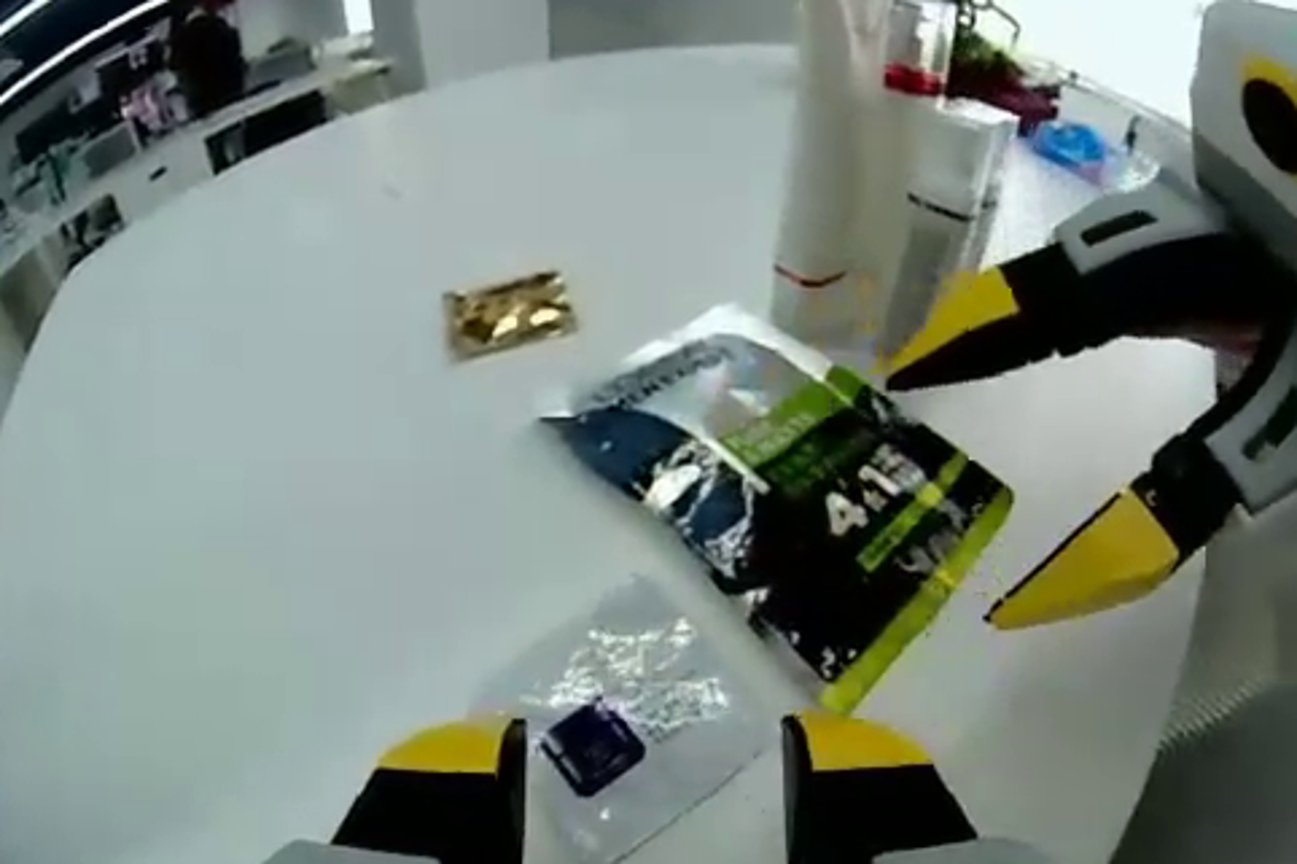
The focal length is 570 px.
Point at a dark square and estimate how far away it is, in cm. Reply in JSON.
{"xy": [606, 722], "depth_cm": 14.5}
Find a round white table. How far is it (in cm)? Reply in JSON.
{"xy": [259, 434], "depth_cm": 22.4}
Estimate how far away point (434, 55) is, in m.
1.884
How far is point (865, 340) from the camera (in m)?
0.250
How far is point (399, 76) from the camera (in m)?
2.031
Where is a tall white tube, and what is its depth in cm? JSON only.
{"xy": [830, 111], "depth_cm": 16.9}
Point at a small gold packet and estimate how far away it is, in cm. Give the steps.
Location: (507, 313)
Edge pixels: (446, 328), (567, 301)
Size in the image = sqrt((567 - 446)^2 + (328 - 301)^2) = 124 px
Actual size: about 6.2 cm
Distance = focal length * actual size / size in the image = 570 * 6.2 / 124 = 28.5 cm
